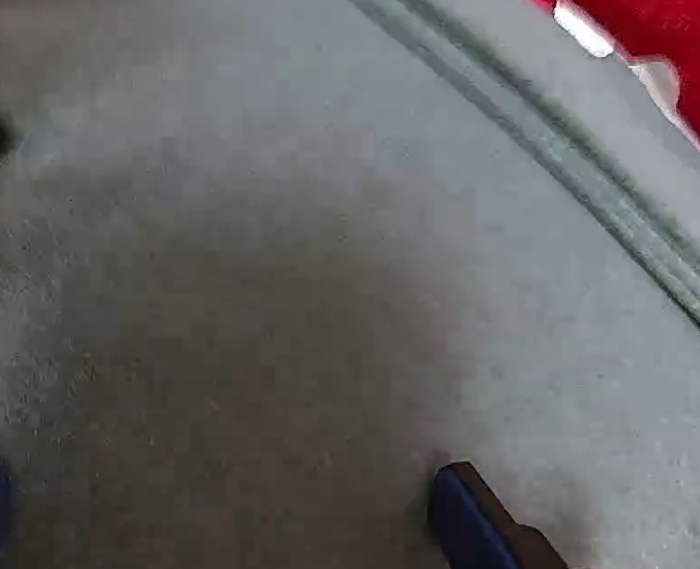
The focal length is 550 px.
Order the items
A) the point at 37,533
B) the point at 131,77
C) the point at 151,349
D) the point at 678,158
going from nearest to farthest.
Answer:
the point at 37,533
the point at 151,349
the point at 131,77
the point at 678,158

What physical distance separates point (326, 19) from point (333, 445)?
0.565 feet

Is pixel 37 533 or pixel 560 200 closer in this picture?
pixel 37 533

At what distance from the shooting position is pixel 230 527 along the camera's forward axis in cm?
12.4

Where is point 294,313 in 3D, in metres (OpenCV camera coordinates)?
(-0.016, 0.008, 0.155)

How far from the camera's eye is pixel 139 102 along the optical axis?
168mm

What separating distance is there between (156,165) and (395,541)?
130 mm

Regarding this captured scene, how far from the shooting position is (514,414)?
0.156 meters

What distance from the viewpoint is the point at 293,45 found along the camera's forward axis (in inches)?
7.91

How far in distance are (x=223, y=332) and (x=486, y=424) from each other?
0.080 meters

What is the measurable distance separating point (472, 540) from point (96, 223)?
13.2 cm

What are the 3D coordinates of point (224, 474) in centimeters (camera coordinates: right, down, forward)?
(-3.0, 4.8, 13.0)

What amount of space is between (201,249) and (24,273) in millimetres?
52

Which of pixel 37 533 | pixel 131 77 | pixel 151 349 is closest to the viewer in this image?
pixel 37 533

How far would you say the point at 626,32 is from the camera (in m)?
0.344

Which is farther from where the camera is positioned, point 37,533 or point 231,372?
point 231,372

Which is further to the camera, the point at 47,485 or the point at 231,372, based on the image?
the point at 231,372

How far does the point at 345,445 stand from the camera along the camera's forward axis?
0.464 feet

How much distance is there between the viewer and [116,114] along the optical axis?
0.538 feet

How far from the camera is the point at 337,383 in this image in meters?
0.149

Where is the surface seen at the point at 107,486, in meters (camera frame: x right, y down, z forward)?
(-0.058, 0.050, 0.119)

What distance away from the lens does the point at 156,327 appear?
0.142 metres

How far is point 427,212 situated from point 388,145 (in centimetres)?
2.8
